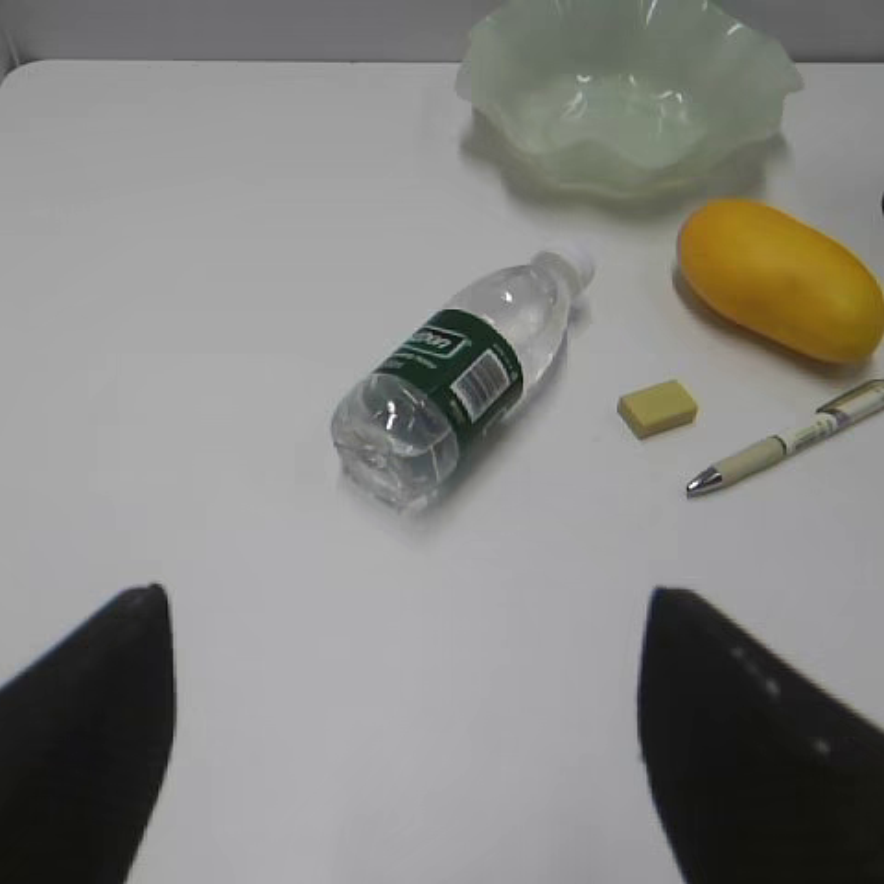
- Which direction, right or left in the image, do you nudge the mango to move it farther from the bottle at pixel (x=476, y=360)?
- right
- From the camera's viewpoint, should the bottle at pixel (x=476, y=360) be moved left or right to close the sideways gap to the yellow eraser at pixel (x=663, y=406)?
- right
